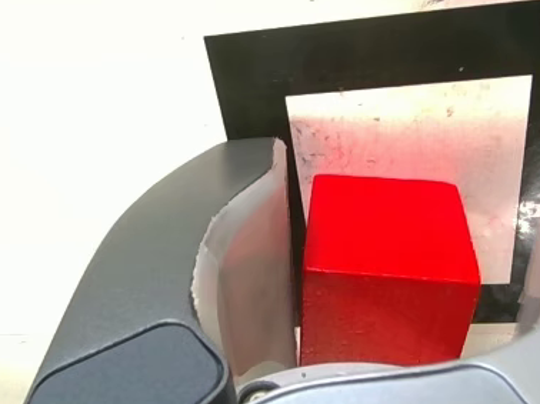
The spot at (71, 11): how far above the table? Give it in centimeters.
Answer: 0.0
